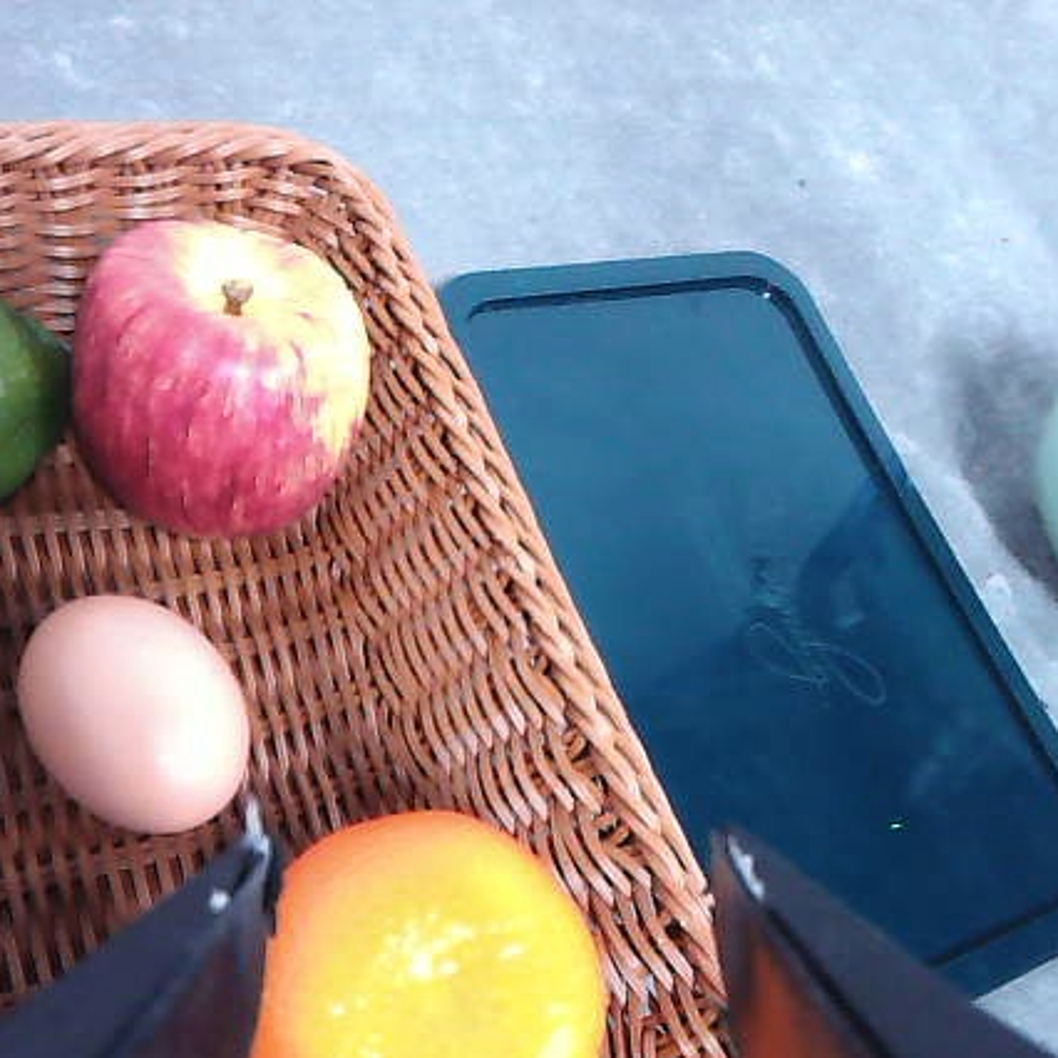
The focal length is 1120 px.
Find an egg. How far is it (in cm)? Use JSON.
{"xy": [132, 706], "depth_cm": 24.0}
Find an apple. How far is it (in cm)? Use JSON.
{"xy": [219, 336], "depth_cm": 25.3}
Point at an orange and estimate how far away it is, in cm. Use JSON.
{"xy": [430, 1029], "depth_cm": 21.2}
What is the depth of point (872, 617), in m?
0.389
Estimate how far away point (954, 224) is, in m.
0.522
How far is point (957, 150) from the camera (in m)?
0.553
